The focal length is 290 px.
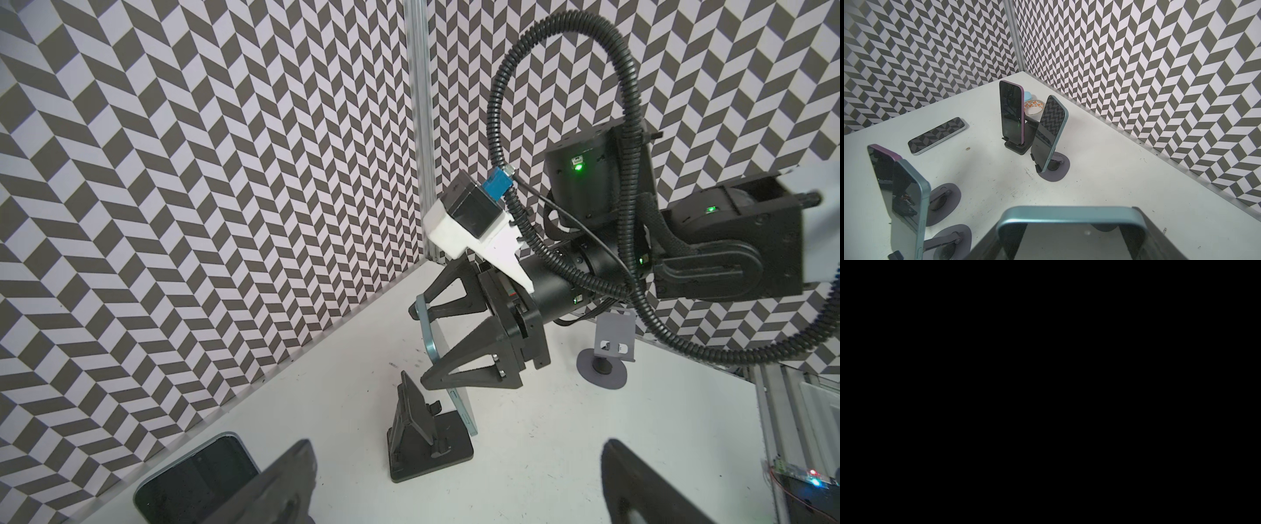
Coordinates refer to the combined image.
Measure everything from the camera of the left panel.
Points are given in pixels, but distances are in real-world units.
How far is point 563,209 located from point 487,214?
0.211 feet

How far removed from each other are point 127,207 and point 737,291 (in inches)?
23.20

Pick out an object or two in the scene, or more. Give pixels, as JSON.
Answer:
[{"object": "black phone stand", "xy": [417, 431]}]

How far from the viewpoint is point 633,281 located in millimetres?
206

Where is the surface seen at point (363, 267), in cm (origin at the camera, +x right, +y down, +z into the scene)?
(-19.4, -3.6, 66.0)

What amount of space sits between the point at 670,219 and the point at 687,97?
0.344 metres

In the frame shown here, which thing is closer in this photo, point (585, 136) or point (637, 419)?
point (585, 136)

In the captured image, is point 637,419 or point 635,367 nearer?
point 637,419

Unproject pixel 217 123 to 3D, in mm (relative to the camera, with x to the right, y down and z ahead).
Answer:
(-303, -196, 380)

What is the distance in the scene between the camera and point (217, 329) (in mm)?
453

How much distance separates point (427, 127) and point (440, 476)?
639mm

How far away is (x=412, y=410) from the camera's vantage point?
1.114 feet

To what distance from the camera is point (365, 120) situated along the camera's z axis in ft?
1.809

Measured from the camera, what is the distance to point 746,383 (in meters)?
0.496

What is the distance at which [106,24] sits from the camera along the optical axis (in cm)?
29.1

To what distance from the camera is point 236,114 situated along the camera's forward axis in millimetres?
392

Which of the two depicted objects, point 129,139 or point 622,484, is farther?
point 129,139

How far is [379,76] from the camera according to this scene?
0.550 m
